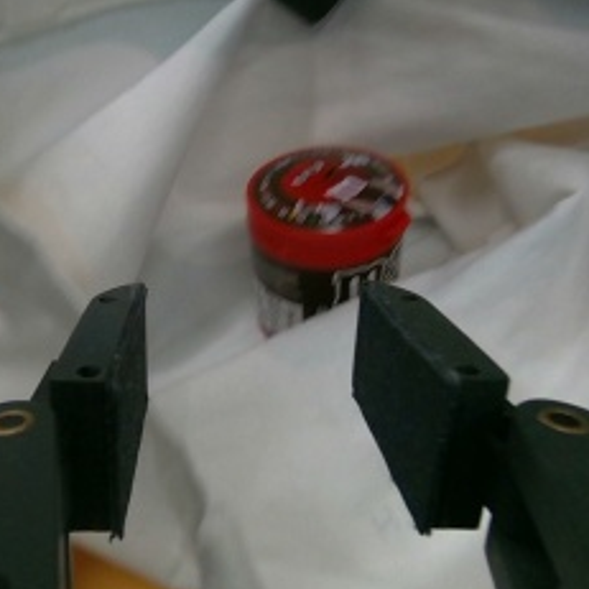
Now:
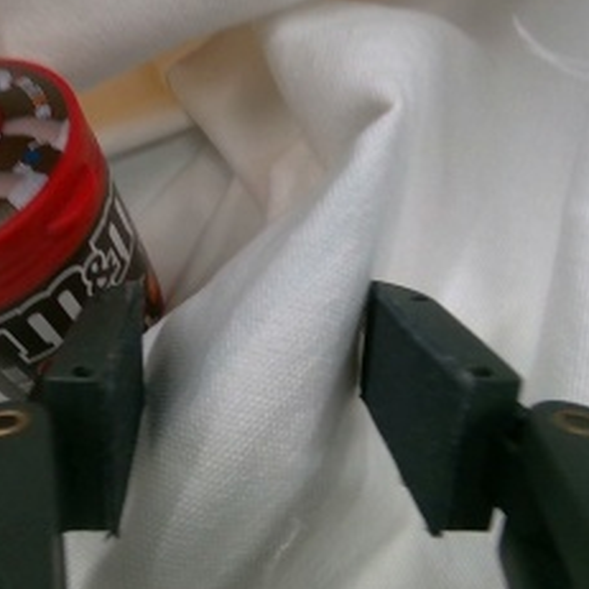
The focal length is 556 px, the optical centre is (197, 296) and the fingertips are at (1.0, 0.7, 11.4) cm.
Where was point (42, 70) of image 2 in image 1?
[384, 157]
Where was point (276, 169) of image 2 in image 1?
[487, 238]
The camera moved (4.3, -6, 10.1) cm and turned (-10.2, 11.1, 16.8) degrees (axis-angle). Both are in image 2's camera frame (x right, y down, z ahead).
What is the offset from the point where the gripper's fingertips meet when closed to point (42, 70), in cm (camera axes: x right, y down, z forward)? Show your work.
Match in image 1: (384, 157)
Lens distortion: small
With the camera's turn undone = (384, 157) rotated by (10.2, -11.1, -16.8) degrees = (217, 19)
Parallax in x = 217 - 42 = 175 px
Pixels from centre = 217 - 197 = 20 px
Depth = (focal length × move right - pixels from centre × move ahead) / parallax = (556 × 4.3 - 20 × 10.1) / 175 = (2390.8 - 202) / 175 = 2188.8 / 175 = 12.5 cm
Right of the camera = (x - centre x) × depth / focal length = (42 - 197) × 12.5 / 556 = -3.5 cm
Down from the camera = (y - centre y) × depth / focal length = (70 - 296) × 12.5 / 556 = -5.1 cm
Offset = (right, down, depth) - fingertips = (-3.5, -5.1, 12.5) - (1.0, 0.7, 11.4) = (-4.5, -5.8, 1.1) cm
Between the fingers? no
